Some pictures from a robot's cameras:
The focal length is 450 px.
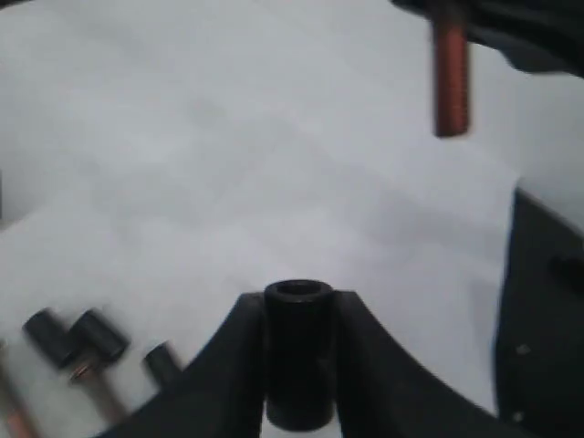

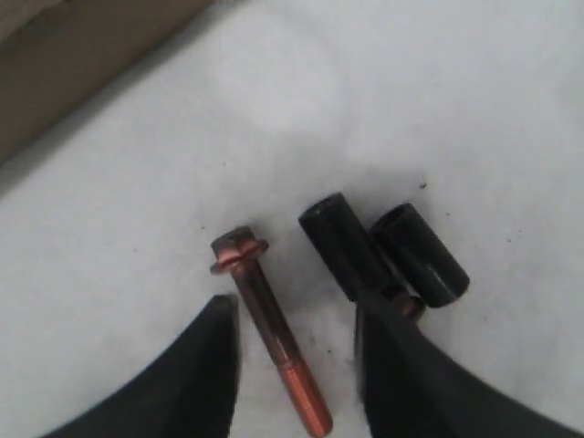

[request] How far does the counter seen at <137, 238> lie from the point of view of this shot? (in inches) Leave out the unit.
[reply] 6
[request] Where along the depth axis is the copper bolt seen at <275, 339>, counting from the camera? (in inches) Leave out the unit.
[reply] 6
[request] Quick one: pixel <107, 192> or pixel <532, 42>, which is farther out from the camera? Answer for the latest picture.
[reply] pixel <532, 42>
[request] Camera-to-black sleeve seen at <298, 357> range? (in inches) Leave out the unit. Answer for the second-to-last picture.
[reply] 4
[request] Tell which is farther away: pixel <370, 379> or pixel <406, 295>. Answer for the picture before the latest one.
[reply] pixel <406, 295>
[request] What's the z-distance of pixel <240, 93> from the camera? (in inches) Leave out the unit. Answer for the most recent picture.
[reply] 6
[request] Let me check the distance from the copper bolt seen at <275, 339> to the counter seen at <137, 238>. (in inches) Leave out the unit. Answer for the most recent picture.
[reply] 2
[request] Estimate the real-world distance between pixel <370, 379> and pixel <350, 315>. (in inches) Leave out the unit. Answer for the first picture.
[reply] 1
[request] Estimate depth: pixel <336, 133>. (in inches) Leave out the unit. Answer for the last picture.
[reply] 7
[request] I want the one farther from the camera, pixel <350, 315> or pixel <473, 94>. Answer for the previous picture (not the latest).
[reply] pixel <473, 94>
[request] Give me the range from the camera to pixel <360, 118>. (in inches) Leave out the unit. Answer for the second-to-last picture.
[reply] 27
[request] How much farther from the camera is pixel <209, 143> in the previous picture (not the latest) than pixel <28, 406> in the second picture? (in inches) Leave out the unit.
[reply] 15
